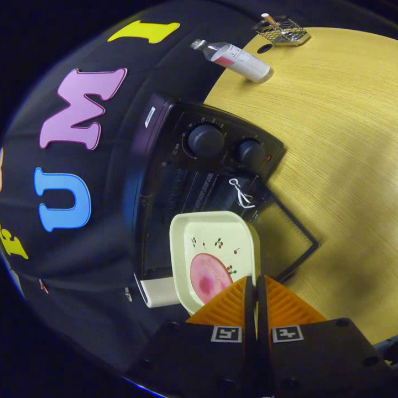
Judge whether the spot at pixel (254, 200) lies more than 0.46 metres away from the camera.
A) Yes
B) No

B

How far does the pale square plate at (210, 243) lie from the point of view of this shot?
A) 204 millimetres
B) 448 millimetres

A

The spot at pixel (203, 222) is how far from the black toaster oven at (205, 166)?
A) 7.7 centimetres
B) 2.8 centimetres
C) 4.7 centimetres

A

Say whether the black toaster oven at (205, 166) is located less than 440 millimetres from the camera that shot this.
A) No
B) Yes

B

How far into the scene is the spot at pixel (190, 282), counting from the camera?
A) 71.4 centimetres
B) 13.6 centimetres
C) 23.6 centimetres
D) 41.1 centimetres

C

